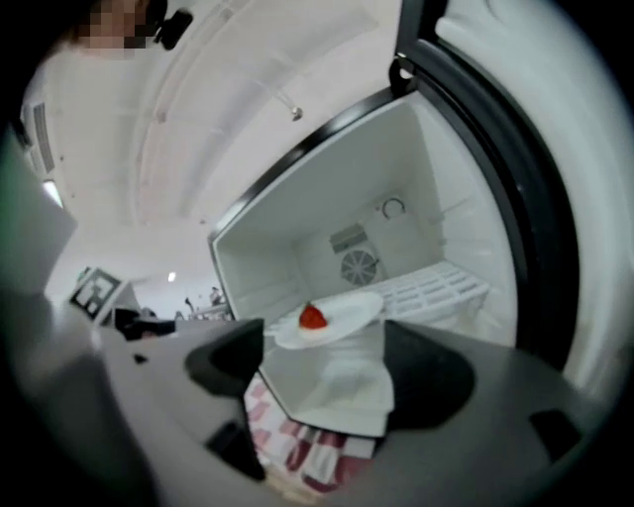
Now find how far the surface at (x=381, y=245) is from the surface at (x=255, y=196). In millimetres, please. They're about 257 millimetres apart.
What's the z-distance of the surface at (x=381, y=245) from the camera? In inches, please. About 12.0 inches from the camera.
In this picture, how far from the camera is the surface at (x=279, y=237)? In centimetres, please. About 33.3 centimetres from the camera.
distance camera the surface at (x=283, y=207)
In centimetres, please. 21.6 centimetres or so.
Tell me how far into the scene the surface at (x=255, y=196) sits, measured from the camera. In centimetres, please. That's 18.1 centimetres.
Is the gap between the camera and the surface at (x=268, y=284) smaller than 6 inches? nope
